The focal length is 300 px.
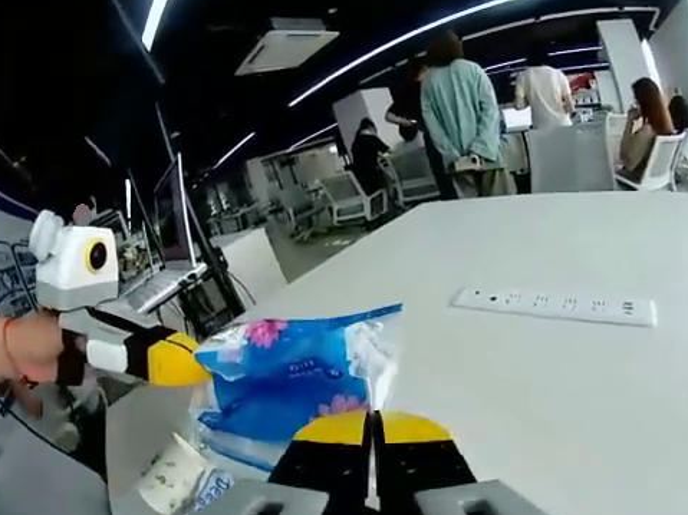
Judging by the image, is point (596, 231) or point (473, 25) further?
point (473, 25)

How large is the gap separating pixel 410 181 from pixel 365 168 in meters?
0.577

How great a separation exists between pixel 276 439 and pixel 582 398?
10.13 inches

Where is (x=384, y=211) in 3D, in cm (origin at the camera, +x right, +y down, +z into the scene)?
(42.8, -49.7, 320.9)

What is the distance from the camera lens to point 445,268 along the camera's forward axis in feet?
1.764

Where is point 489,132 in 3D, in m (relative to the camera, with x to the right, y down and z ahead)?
(0.786, -0.705, 1.436)

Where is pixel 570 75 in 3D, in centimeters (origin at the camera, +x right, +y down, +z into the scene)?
(389.3, -334.2, 347.0)

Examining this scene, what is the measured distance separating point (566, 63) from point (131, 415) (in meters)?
6.457

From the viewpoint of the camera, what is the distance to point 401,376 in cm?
32.2

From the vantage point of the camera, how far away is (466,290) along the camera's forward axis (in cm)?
44.3

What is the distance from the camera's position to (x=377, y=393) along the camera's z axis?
0.387 ft

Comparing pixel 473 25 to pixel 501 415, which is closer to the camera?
pixel 501 415

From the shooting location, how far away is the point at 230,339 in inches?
7.12

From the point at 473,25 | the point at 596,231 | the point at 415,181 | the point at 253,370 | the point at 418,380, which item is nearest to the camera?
the point at 253,370

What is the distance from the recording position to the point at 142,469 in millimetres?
267

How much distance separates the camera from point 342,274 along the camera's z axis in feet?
2.294

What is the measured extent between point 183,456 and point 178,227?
519mm

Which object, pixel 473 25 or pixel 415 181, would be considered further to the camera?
pixel 473 25

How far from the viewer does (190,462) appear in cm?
21.4

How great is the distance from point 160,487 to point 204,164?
576.2 cm

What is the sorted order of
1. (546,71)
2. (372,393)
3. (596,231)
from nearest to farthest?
(372,393), (596,231), (546,71)

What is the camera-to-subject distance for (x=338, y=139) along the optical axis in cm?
566.1

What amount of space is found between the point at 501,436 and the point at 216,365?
232 mm
